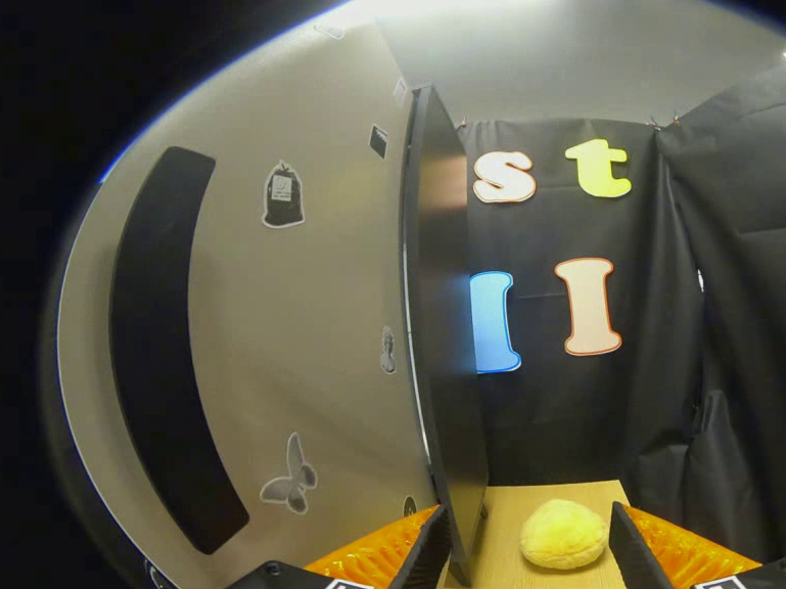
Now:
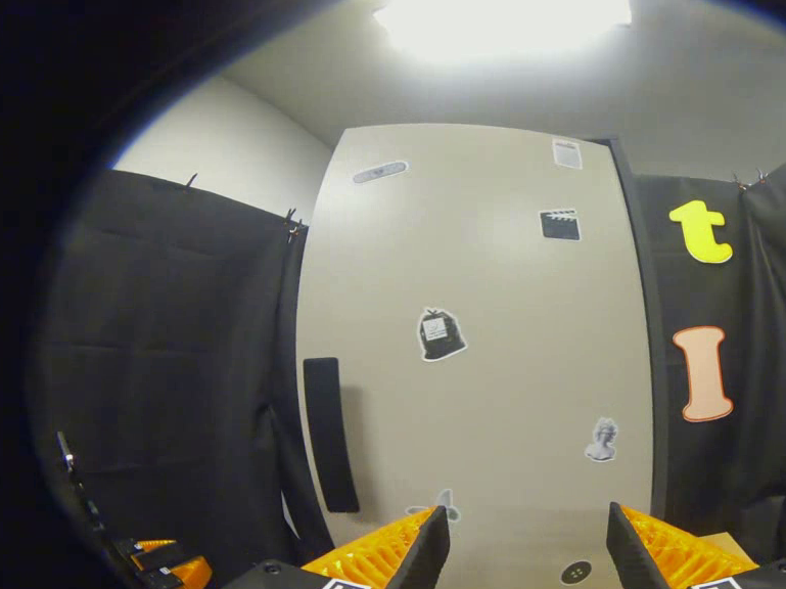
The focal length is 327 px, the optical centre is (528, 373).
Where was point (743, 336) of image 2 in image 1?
[639, 271]
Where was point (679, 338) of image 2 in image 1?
[560, 269]
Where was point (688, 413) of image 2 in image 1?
[570, 346]
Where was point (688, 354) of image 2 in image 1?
[570, 285]
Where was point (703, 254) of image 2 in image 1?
[597, 188]
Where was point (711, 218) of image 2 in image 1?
[613, 155]
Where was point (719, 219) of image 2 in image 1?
[621, 156]
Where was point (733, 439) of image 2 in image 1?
[626, 379]
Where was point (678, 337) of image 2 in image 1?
[560, 268]
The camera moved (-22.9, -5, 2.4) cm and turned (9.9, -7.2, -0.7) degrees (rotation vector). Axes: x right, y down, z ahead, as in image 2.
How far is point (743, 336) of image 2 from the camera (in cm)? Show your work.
Same point in image 1: (639, 271)
Lens distortion: too large to triangulate
Depth by eye ≈ 82.3 cm
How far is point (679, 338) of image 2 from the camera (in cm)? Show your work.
Same point in image 1: (560, 269)
Lens distortion: too large to triangulate
Depth by eye ≈ 85.8 cm
